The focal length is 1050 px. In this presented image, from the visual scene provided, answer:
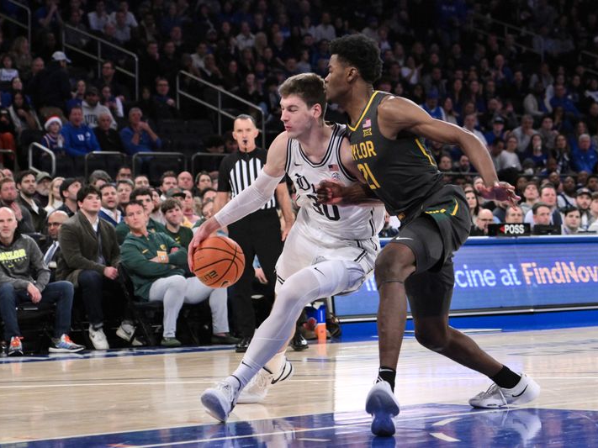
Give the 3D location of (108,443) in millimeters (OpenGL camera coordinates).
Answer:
(-886, -1023, -4895)

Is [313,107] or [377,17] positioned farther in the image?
[377,17]

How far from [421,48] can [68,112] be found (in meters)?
9.80

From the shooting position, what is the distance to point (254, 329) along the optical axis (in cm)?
1056

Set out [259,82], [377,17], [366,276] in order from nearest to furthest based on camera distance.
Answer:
[366,276], [259,82], [377,17]

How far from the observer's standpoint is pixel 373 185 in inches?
222

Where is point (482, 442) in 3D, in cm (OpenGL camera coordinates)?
(82, -98, -471)

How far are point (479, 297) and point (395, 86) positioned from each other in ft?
29.4

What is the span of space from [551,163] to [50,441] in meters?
17.2

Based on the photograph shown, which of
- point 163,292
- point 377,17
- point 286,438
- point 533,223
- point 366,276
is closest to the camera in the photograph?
point 286,438

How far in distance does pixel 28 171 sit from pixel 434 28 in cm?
1442

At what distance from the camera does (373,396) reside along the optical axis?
494 centimetres

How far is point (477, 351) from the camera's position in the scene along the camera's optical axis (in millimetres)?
5815

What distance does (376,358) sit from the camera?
9.43 m

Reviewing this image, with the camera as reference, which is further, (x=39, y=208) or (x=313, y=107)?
(x=39, y=208)

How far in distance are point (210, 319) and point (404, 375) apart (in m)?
4.63

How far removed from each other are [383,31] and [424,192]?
18544mm

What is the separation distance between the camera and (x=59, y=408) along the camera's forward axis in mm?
6371

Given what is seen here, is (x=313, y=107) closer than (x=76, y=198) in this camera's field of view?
Yes

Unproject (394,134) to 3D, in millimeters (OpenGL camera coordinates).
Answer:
(503, 468, -5501)

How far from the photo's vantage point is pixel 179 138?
60.0 ft

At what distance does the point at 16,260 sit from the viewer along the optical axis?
10.9 metres

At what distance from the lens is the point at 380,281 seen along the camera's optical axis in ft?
17.1
